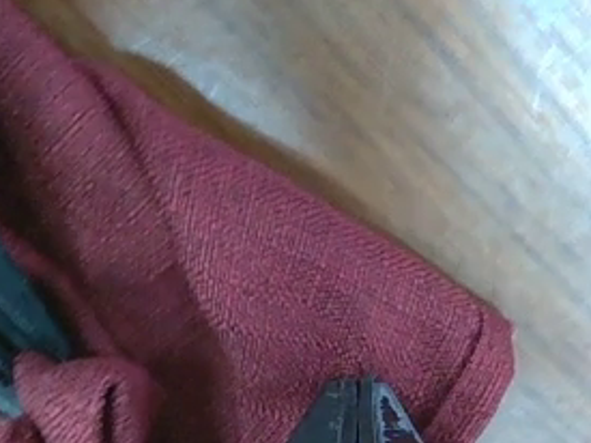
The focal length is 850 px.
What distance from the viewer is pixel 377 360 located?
148 millimetres

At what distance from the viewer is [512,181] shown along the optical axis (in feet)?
0.473

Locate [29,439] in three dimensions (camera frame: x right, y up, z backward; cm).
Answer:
(-4.4, -3.6, -14.1)

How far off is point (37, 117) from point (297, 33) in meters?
0.044

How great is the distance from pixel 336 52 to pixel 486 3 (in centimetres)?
2.6

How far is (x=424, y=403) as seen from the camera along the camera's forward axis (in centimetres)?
14.9

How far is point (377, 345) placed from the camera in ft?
0.483

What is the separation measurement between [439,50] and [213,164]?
0.136 feet

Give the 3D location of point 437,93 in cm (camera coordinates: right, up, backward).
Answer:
(2.4, 2.1, -14.2)

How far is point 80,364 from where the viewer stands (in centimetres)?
13.1

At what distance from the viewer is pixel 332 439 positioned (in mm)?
111

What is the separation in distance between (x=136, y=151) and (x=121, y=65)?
0.049ft

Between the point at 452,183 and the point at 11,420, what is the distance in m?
0.084

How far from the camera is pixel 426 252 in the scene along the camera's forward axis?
5.87 inches

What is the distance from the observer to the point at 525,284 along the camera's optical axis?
5.85 inches

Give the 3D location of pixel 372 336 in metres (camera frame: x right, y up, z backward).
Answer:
(0.014, -0.020, -0.147)

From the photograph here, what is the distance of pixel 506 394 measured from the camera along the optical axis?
0.507 ft
